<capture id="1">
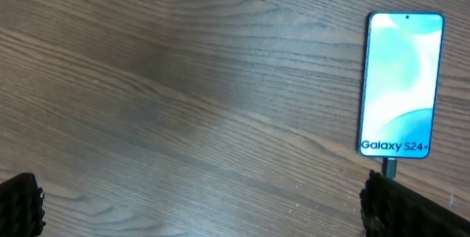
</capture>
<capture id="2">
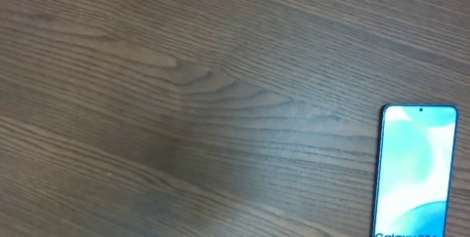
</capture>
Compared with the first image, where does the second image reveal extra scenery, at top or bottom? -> top
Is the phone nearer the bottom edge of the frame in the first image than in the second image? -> no
